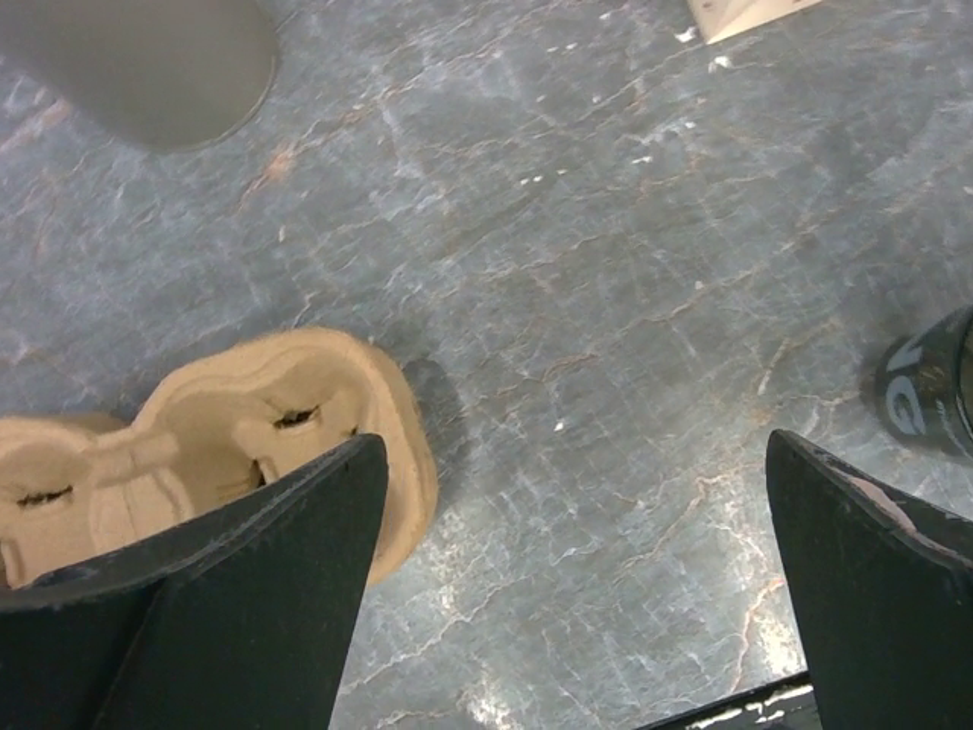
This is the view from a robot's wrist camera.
Q1. How far is the brown pulp cup carrier from my fingertips? A rough figure will do.
A1. 261 millimeters

